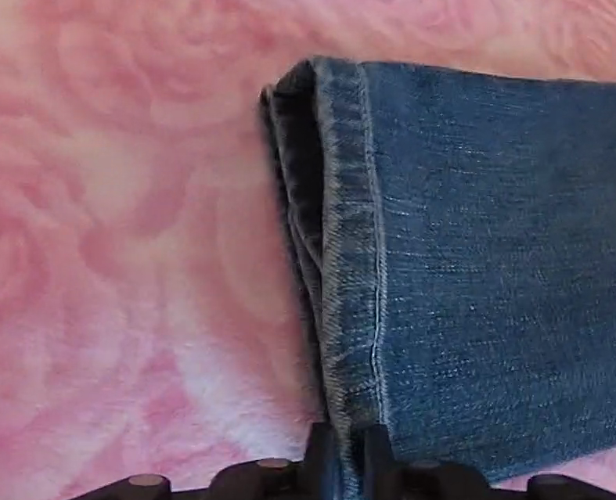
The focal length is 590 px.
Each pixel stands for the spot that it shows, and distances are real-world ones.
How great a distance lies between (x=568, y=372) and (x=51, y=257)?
17.9 centimetres

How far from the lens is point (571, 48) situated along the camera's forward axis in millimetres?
274

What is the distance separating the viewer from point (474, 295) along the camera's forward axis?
0.197 meters

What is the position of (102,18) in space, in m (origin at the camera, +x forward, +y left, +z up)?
(0.204, 0.078, 0.089)

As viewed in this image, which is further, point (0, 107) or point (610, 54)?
point (610, 54)

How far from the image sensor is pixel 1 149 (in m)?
0.176

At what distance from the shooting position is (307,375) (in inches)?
6.88

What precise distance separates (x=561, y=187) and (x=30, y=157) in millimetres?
199

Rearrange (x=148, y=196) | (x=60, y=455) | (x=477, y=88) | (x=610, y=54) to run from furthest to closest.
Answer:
(x=610, y=54)
(x=477, y=88)
(x=148, y=196)
(x=60, y=455)

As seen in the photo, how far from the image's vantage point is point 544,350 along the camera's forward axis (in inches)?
7.76

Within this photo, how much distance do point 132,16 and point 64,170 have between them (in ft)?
0.231

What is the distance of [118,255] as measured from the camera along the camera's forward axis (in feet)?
0.572

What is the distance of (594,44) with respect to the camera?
0.283m

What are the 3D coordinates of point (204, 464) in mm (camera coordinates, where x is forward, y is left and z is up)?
(158, 30, -60)

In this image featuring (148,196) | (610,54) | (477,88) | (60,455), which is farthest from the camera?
(610,54)

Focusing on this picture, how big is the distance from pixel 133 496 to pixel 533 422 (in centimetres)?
14.7

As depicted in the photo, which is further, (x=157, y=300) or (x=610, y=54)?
(x=610, y=54)

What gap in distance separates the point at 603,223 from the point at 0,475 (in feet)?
0.782

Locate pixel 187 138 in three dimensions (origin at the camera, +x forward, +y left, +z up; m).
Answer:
(0.195, 0.040, 0.038)

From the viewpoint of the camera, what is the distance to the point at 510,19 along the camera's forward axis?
268 mm

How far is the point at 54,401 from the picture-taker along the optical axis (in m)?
0.153

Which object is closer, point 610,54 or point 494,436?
point 494,436

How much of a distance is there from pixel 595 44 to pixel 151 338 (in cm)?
26.9
